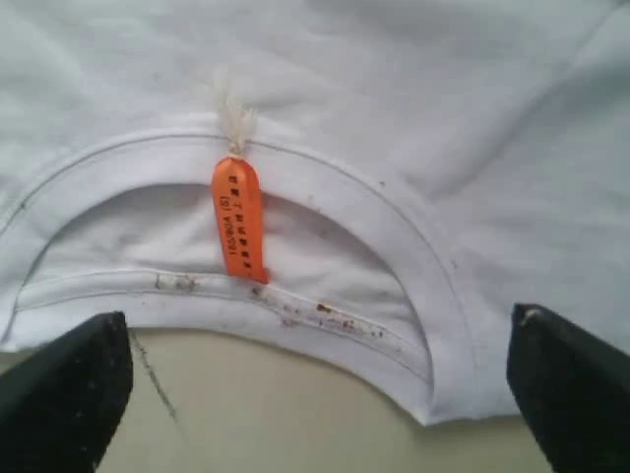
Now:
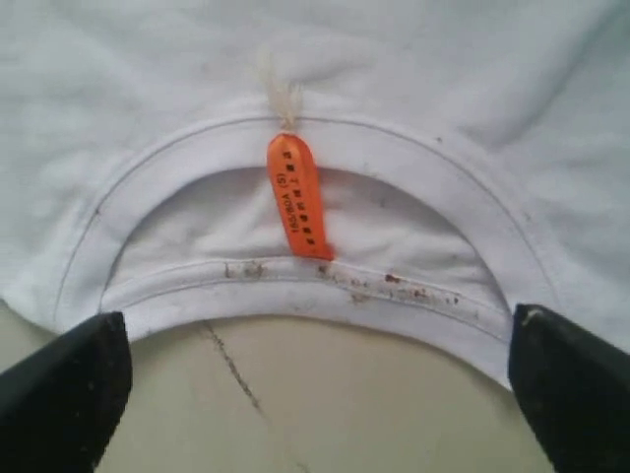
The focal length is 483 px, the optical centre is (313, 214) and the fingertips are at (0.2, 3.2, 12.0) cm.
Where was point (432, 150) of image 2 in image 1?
[375, 192]
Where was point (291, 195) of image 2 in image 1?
[233, 219]
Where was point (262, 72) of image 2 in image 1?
[216, 91]
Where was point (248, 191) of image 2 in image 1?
[188, 207]
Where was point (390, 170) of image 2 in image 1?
[333, 206]
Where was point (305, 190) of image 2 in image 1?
[247, 214]
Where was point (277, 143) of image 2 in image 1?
[224, 165]
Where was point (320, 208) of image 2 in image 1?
[260, 232]
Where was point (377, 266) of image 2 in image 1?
[311, 294]
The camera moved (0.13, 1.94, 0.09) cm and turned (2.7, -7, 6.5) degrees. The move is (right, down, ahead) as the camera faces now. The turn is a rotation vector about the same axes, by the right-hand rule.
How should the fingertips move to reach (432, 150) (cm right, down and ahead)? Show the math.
In image 1: (375, 192)
Lens distortion: small
With the camera's turn undone = (375, 192) rotated by (-2.7, 7, -6.5) degrees = (434, 204)
Shift in y = 204 - 150 = 54 px
Pixels from centre = 204 - 214 = -10 px
Depth = (focal length * move down - pixels from centre * move ahead) / shift = (483 * 1.94 - (-10) * 0.09) / 54 = (937.02 - (-0.9)) / 54 = 937.92 / 54 = 17.4 cm
Right of the camera = (x - centre x) * depth / focal length = (432 - 313) * 17.4 / 483 = 4.3 cm
Down from the camera = (y - centre y) * depth / focal length = (150 - 214) * 17.4 / 483 = -2.3 cm
From the fingertips = (right, down, depth) - fingertips = (4.3, -2.3, 17.4) - (0.2, 3.2, 12.0) = (4.1, -5.5, 5.4) cm
Would closing now pinch that exact spot? no
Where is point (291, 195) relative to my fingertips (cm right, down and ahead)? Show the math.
In image 1: (233, 219)
Lens distortion: small
With the camera's turn undone = (233, 219) rotated by (-2.7, 7, -6.5) degrees = (295, 247)
Shift in y = 247 - 195 = 52 px
Pixels from centre = 247 - 214 = 33 px
Depth = (focal length * move down - pixels from centre * move ahead) / shift = (483 * 1.94 - 33 * 0.09) / 52 = (937.02 - 2.97) / 52 = 934.05 / 52 = 18.0 cm
Right of the camera = (x - centre x) * depth / focal length = (291 - 313) * 18.0 / 483 = -0.8 cm
Down from the camera = (y - centre y) * depth / focal length = (195 - 214) * 18.0 / 483 = -0.7 cm
From the fingertips = (right, down, depth) - fingertips = (-0.8, -0.7, 18.0) - (0.2, 3.2, 12.0) = (-1.0, -3.9, 6.0) cm
Would closing now pinch that exact spot? no
